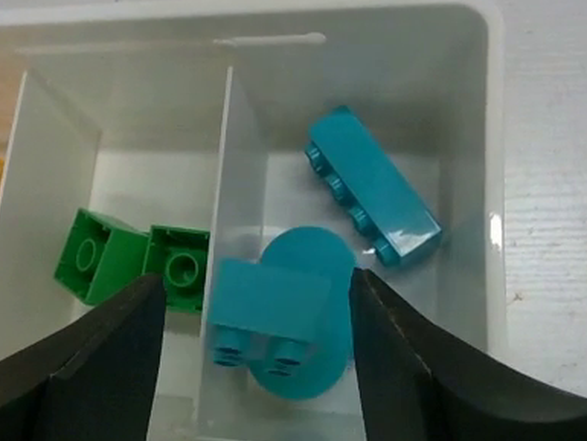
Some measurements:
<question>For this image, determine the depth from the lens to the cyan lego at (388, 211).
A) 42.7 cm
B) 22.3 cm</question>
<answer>B</answer>
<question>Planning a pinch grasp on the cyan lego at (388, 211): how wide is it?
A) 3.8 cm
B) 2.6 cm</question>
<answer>B</answer>
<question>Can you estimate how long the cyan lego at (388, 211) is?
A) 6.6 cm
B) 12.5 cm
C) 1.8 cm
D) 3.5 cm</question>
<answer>A</answer>
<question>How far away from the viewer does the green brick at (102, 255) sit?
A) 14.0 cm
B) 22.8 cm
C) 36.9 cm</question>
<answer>B</answer>
